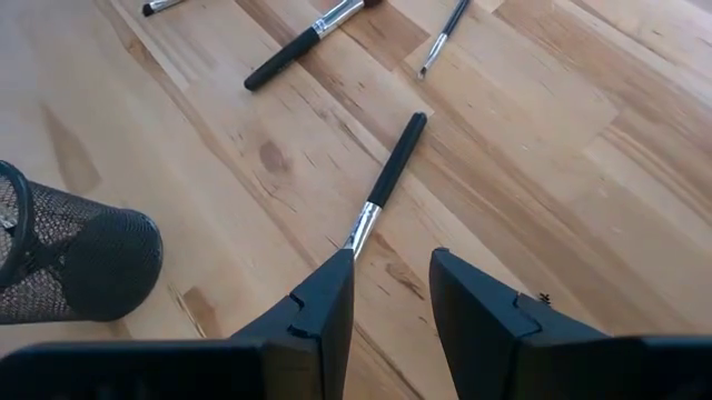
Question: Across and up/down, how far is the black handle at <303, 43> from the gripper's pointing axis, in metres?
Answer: left 0.059, up 0.073

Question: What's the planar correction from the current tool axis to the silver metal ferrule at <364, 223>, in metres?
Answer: left 0.010, down 0.040

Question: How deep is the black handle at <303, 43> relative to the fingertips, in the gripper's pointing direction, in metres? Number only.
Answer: 0.216

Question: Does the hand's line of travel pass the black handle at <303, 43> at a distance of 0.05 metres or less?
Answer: No.

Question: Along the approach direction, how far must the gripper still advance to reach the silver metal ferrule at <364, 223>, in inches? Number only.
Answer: 4.6

